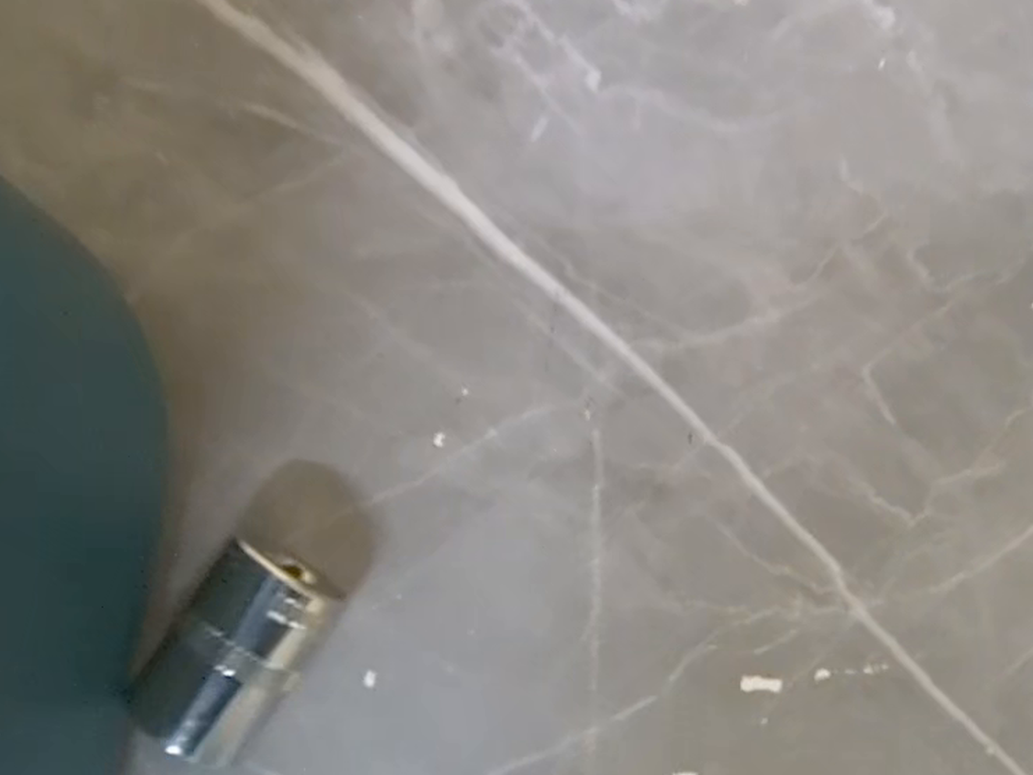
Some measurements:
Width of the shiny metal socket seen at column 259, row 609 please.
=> About 1.7 cm.
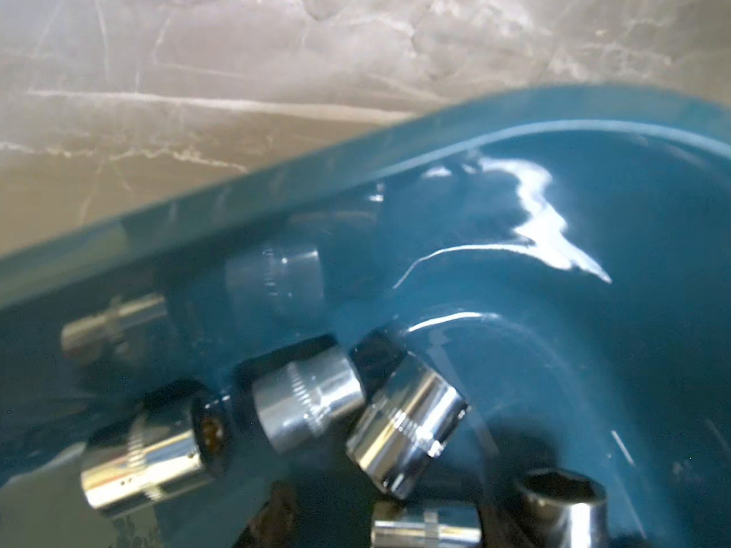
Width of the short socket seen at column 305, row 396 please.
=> About 2.3 cm.
